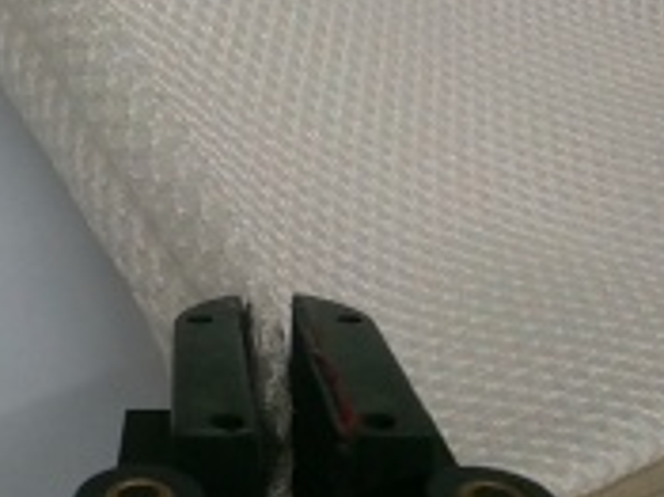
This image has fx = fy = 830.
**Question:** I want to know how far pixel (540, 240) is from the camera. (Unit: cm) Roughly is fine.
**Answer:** About 17 centimetres

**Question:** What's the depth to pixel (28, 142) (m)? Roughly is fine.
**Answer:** About 0.15 metres

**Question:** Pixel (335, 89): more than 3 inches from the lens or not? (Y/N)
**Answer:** Y

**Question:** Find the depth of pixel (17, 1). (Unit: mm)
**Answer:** About 142 millimetres

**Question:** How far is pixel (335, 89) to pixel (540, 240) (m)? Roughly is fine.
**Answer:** About 0.05 metres

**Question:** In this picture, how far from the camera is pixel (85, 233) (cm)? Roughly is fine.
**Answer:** About 14 centimetres

